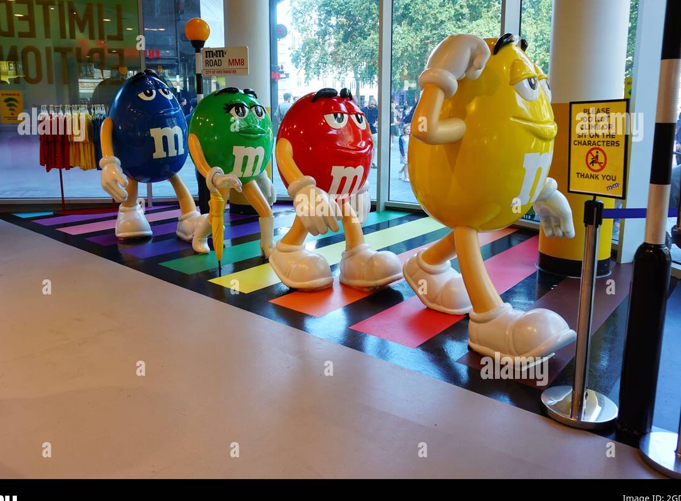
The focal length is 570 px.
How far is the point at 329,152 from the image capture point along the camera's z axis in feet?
11.7

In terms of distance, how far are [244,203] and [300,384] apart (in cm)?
434

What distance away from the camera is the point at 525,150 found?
2774mm

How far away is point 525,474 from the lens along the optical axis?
2018mm

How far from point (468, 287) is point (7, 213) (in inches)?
245

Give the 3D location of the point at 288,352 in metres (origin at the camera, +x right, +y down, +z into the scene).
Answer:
(-0.27, 0.54, 3.01)

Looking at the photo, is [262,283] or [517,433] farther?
[262,283]

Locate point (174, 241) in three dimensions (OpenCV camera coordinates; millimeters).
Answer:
(-1601, -88, 5450)

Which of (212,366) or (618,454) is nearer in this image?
(618,454)

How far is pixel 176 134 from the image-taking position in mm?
4901

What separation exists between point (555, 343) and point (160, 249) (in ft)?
11.8

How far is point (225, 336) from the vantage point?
3.21 meters

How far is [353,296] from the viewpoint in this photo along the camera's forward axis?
3.90 metres

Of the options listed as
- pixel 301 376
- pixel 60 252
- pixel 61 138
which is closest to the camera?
pixel 301 376

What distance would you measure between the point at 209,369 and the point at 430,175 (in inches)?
58.3

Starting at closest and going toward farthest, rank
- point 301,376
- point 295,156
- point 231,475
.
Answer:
point 231,475 < point 301,376 < point 295,156

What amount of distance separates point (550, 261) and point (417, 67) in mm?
3187

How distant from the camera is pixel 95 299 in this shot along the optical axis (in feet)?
12.5

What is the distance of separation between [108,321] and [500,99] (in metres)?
2.56

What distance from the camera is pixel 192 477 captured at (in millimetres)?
1999

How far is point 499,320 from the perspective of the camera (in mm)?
2921

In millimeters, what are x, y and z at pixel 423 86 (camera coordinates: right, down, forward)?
(386, -769, 2647)

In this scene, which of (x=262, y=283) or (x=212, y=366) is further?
(x=262, y=283)
